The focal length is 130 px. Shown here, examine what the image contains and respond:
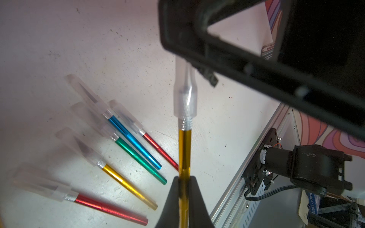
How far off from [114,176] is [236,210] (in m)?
0.28

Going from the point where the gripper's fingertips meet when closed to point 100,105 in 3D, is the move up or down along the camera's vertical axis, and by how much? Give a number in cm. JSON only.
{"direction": "up", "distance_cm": 5.8}

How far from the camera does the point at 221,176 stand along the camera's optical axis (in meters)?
0.26

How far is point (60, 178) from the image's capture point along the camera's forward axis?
4.91 inches

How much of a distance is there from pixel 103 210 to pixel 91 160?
5.3 centimetres

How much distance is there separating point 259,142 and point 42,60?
43.8 cm

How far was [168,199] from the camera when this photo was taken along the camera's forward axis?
0.07 m

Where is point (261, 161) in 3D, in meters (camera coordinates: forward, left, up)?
(0.338, -0.209, -0.123)

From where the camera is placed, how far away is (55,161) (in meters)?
0.12

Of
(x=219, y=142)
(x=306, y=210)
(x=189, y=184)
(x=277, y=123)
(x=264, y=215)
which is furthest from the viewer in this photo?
(x=306, y=210)

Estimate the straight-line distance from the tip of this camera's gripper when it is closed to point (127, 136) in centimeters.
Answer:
9.3

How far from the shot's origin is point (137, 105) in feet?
0.55

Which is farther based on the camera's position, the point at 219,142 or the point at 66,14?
the point at 219,142

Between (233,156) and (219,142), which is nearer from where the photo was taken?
(219,142)

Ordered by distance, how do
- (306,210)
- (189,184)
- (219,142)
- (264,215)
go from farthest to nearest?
(306,210)
(264,215)
(219,142)
(189,184)

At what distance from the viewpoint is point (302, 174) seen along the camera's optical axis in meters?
0.26

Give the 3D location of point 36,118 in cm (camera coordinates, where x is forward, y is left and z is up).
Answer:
(11.6, 13.4, -0.5)

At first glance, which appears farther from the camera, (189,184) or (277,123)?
(277,123)

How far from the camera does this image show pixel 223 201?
0.26 m

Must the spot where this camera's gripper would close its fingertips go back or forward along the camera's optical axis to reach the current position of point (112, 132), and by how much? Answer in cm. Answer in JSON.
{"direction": "forward", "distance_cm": 5.3}

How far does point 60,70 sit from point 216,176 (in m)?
0.28

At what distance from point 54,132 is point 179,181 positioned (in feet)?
0.43

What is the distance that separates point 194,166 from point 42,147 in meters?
0.19

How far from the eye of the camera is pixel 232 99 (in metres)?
0.29

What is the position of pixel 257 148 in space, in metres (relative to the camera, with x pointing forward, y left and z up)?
(0.350, -0.206, -0.095)

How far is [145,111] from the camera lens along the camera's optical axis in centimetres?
17.4

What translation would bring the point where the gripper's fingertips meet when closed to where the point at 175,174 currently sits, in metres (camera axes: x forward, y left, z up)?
(0.106, 0.011, -0.042)
